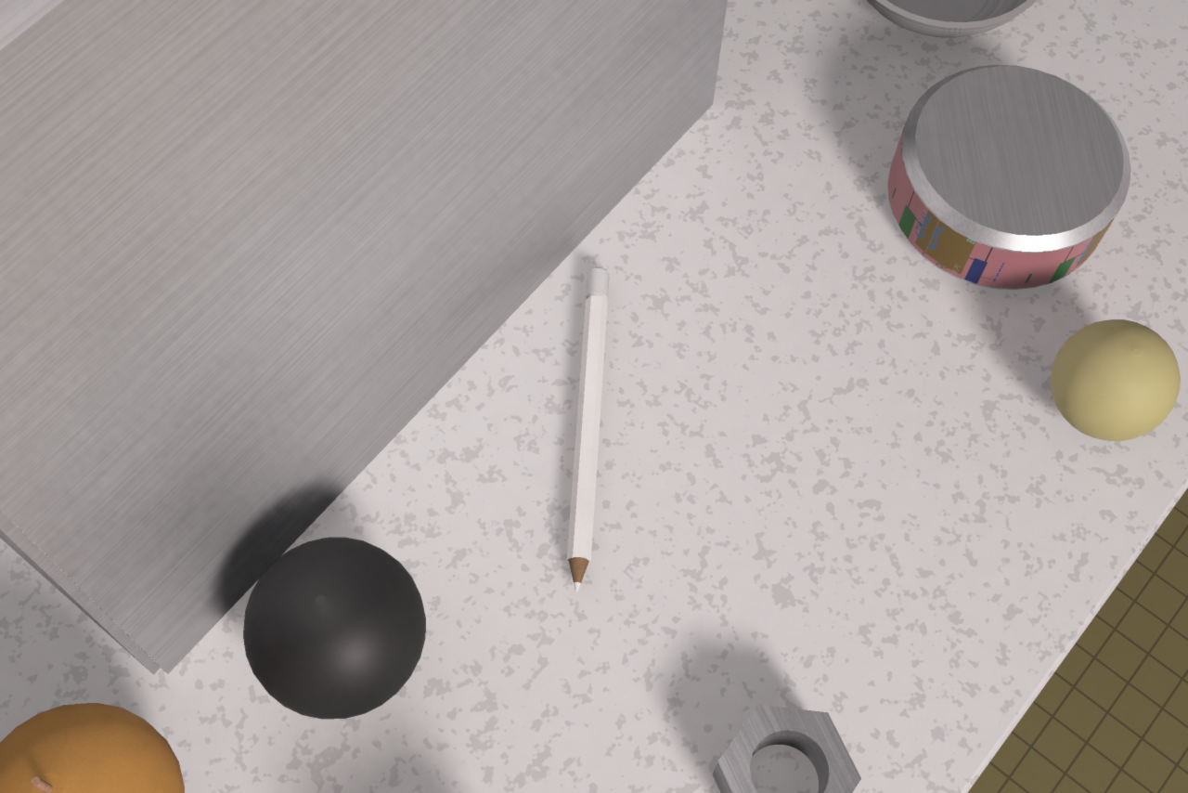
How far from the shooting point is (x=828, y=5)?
1.932 feet

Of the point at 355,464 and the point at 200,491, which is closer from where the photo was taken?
the point at 200,491

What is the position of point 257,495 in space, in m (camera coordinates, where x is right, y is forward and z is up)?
(-0.105, 0.434, -0.031)

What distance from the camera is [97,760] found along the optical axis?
1.296 feet

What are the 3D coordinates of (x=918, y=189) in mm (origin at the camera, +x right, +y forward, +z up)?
(119, 510, 76)

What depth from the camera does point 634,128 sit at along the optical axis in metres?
0.511

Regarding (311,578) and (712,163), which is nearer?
(311,578)

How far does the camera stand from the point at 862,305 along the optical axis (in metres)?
0.524

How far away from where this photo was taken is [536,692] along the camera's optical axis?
0.458m

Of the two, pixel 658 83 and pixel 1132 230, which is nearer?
pixel 658 83

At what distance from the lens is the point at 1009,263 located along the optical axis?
50.7 cm

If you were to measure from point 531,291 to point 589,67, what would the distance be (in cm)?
10.3

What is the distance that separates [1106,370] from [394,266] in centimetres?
24.1

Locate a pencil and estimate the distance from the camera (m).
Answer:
(587, 425), 0.492 m

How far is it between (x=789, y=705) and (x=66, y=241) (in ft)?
0.909

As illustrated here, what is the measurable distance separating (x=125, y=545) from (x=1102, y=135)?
373 mm

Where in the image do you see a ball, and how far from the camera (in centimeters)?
[334,628], 41.0 centimeters

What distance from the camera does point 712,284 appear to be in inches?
20.77

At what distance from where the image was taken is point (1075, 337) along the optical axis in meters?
0.484
